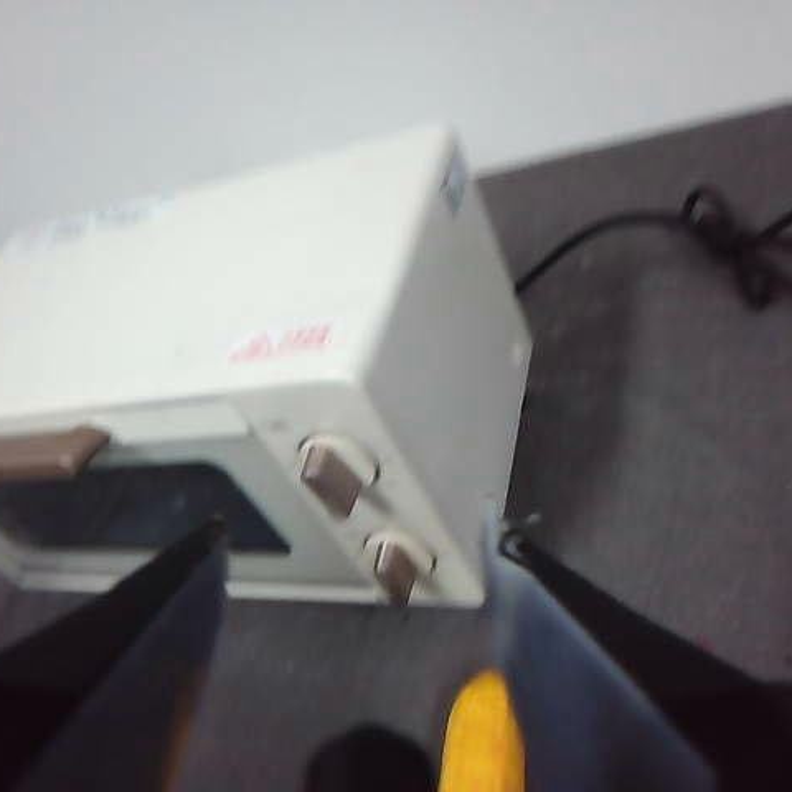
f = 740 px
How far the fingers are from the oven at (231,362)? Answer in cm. 19.8 centimetres
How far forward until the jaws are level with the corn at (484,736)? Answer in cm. 14.5 centimetres
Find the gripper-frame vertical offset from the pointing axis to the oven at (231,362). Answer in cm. 3.0 centimetres down
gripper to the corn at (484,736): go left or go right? right
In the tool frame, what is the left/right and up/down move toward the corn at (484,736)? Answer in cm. 5.7 centimetres right / 19.6 centimetres down
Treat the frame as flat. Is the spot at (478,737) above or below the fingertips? below
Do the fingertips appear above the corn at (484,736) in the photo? yes
